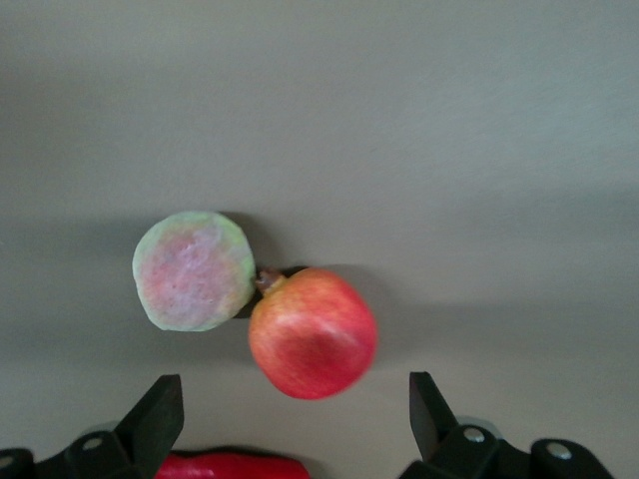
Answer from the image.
Query: If the peach and the apple swapped places, which way would the apple have to move across the image, left or right?
Result: left
Query: Laying a cloth over one half of the frame, right or left, which half leaves the peach uncovered?
Result: right
